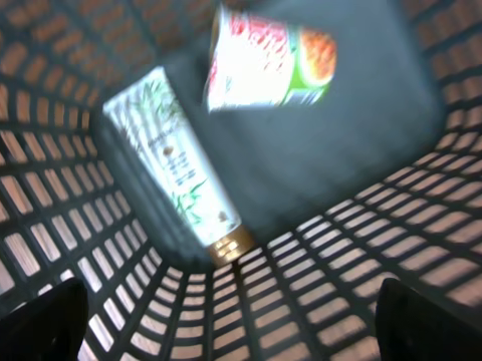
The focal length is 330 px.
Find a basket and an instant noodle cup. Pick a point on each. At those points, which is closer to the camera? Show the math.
Basket: at (388, 187), depth ≈ 33.4 cm
Instant noodle cup: at (273, 56), depth ≈ 28.0 cm
Comparison: 28.0 < 33.4
Closer to the camera: instant noodle cup
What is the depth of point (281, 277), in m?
0.28
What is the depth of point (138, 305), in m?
0.27
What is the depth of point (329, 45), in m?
0.30
